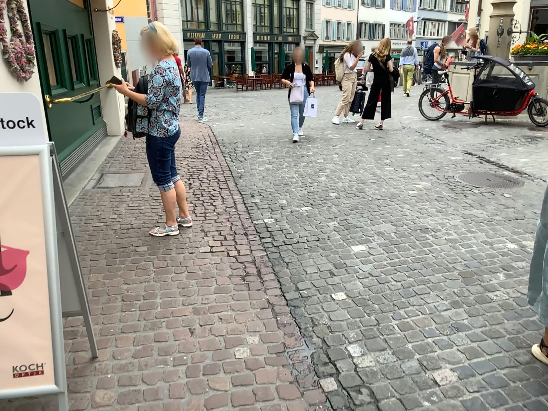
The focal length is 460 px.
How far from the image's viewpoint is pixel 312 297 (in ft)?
9.45

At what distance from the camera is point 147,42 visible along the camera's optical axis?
11.3 feet

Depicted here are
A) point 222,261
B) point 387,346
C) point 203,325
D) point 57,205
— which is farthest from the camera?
point 222,261

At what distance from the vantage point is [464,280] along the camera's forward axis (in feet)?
9.61

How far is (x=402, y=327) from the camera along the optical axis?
98.4 inches

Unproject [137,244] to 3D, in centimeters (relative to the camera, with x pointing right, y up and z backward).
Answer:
(-107, -31, -370)

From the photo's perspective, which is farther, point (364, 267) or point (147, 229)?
point (147, 229)

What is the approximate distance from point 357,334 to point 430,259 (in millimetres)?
1062

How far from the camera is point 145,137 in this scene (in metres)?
3.72

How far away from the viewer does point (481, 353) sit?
88.2 inches

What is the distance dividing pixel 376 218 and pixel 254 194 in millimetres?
1394

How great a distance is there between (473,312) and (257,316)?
48.3 inches

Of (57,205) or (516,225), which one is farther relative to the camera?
(516,225)

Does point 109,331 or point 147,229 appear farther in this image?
point 147,229

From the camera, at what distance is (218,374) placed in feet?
7.17

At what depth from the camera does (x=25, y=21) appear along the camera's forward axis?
340 cm

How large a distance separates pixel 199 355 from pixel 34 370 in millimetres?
848

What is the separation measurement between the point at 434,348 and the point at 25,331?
6.07 ft

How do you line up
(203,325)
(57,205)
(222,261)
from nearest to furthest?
(57,205) < (203,325) < (222,261)

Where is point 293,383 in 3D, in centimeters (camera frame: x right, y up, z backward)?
(11, -83, -214)

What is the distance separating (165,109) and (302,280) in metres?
1.67

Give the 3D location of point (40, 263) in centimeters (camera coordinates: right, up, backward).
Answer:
(-83, -21, -165)

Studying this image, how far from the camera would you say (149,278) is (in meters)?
3.12
